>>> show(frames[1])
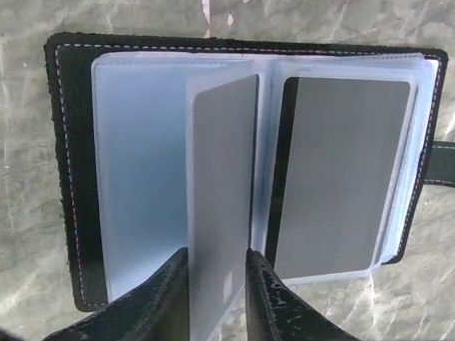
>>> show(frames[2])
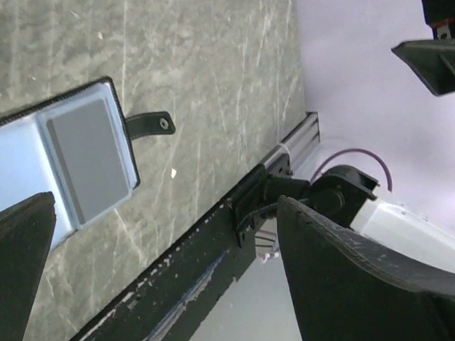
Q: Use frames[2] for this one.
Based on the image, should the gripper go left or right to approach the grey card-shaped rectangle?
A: left
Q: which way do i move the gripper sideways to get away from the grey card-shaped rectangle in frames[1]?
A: left
